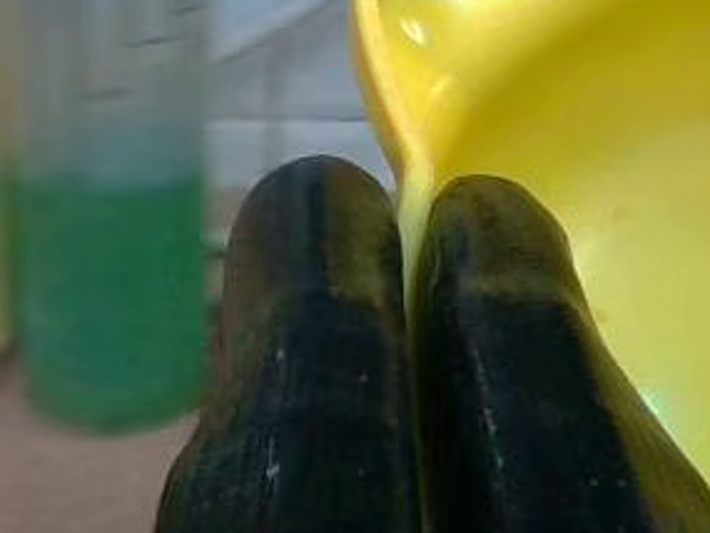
The camera sees the spot at [698, 295] at a depth of 14.5 cm.
A string stretched from the spot at [521, 437] to the spot at [708, 320] would measure 9.0 cm.
Between the spot at [619, 389] and the spot at [708, 320], the one more in the foreground is the spot at [619, 389].
Given the spot at [120, 367] and the spot at [521, 437], the farther one from the lens is the spot at [120, 367].
The spot at [497, 344] sits 6.9 cm from the camera.
Measured from the camera, the spot at [586, 387] is 6.7 cm away.
As the crow flies, the spot at [586, 387] to the spot at [497, 344] is 0.7 cm.
